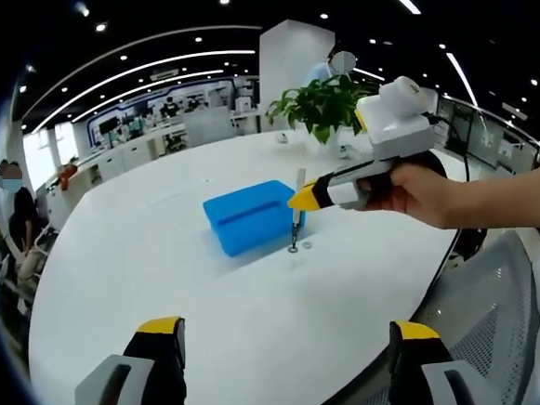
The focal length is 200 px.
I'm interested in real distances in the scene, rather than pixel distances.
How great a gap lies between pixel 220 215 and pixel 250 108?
129.84 inches

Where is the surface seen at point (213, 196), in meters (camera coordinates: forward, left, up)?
(0.498, 0.148, 0.018)

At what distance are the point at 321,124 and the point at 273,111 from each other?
192 mm

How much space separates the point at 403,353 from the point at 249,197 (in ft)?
1.238

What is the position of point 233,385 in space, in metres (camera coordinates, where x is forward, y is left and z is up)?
(0.136, 0.045, -0.190)

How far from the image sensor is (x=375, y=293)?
0.726 ft

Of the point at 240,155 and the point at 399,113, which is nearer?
the point at 399,113

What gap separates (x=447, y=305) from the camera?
0.564 feet

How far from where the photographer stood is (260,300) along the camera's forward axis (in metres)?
0.235

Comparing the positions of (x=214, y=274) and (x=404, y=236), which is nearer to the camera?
(x=214, y=274)

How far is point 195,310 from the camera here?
0.223m

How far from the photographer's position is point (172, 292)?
0.250 metres

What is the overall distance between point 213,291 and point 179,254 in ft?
0.371

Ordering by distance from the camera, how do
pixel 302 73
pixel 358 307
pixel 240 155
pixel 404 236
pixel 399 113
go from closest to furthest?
pixel 399 113, pixel 358 307, pixel 404 236, pixel 240 155, pixel 302 73

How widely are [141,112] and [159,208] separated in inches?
213.02

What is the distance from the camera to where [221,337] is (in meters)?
0.190

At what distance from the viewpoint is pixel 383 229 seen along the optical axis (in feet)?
1.110

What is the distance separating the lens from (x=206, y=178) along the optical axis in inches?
23.92

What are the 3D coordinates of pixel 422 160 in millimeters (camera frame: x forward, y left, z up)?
(152, -151, 49)

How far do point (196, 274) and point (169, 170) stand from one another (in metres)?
0.600

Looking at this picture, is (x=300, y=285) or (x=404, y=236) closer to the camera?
(x=300, y=285)

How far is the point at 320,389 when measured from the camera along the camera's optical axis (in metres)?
0.126

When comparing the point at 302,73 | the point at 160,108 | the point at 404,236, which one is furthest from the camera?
the point at 160,108
